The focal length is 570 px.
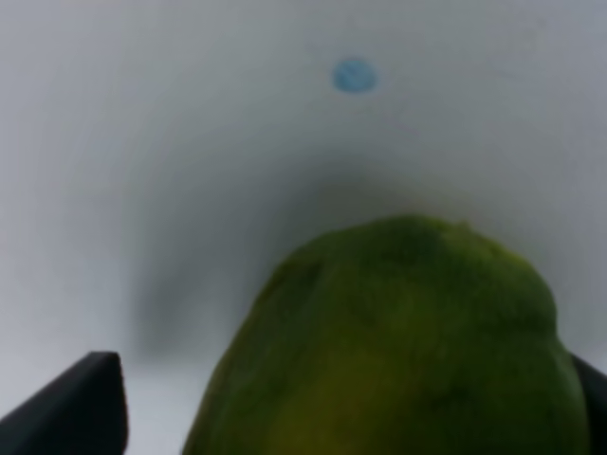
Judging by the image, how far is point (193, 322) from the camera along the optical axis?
13.8 cm

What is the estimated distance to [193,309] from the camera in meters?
0.136

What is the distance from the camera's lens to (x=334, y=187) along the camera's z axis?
0.123 meters

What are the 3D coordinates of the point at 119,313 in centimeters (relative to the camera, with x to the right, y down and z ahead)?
(-4.4, 2.0, 13.8)

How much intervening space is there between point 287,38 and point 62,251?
0.071 m

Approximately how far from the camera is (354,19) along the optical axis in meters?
0.110

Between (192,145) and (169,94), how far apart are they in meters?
0.011

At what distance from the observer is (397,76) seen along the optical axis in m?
0.113

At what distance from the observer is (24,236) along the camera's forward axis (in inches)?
5.23

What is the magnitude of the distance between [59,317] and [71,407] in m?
0.043

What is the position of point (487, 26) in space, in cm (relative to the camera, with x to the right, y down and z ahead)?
(3.5, -3.9, 10.9)

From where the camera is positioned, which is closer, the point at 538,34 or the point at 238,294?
the point at 538,34

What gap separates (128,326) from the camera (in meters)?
0.139

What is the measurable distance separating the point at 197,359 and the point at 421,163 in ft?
0.235

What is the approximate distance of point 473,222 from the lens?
12.3 centimetres

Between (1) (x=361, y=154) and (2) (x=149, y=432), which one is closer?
(1) (x=361, y=154)
